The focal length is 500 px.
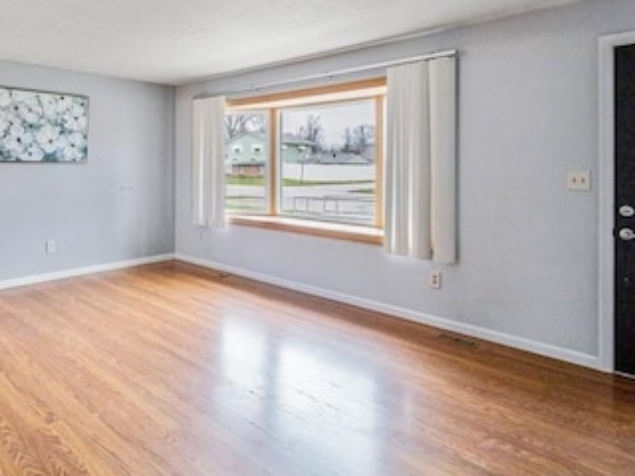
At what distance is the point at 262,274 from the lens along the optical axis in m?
5.30

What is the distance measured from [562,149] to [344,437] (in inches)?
89.7

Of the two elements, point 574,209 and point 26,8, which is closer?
point 26,8

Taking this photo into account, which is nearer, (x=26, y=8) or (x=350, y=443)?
(x=350, y=443)

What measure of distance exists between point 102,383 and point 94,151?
10.5 ft

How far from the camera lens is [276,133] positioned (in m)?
5.43

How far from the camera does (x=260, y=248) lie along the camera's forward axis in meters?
5.30

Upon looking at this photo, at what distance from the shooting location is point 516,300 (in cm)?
369

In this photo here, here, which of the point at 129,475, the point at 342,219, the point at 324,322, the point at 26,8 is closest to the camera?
the point at 129,475

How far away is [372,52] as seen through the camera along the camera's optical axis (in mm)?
4170

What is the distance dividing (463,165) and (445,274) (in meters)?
0.83

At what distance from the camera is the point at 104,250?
5.41 metres

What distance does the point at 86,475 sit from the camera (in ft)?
6.53

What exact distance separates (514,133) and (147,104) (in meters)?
4.06

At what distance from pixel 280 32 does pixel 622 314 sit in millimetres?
2860

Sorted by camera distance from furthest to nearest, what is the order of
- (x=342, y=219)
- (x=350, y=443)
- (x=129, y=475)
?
(x=342, y=219)
(x=350, y=443)
(x=129, y=475)

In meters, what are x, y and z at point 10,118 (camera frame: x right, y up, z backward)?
(-2.98, 1.16, -4.31)

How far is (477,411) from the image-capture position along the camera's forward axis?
2.77m

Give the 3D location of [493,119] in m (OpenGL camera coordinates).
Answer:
(1.20, 0.86, -3.65)

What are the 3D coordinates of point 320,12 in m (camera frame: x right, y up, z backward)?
(0.00, 1.52, -3.20)

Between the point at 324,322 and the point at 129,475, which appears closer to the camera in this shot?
the point at 129,475

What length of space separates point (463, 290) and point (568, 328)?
0.68 meters

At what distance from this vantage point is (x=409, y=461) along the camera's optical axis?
7.53ft
